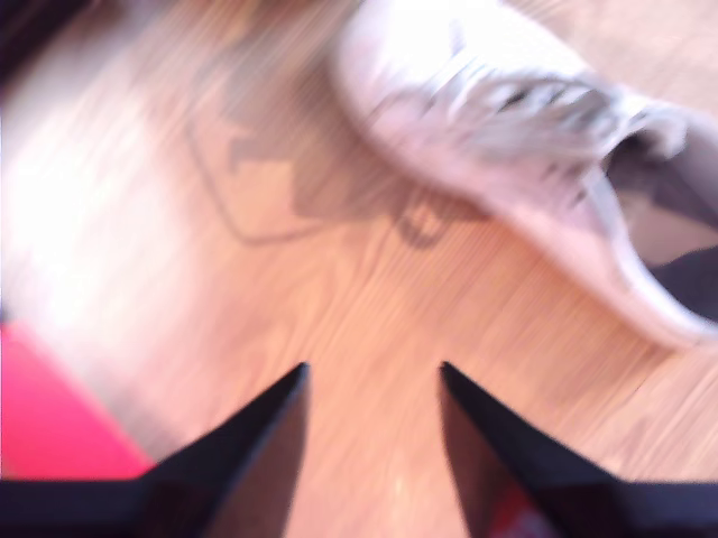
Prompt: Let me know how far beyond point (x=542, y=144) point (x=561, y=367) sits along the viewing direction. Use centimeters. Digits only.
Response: 8.2

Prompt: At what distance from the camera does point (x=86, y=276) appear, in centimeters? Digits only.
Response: 32.1

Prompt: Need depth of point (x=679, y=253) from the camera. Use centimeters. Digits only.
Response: 28.8

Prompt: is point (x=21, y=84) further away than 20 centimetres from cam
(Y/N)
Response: Y

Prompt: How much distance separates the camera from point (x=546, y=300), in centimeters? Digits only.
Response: 30.2

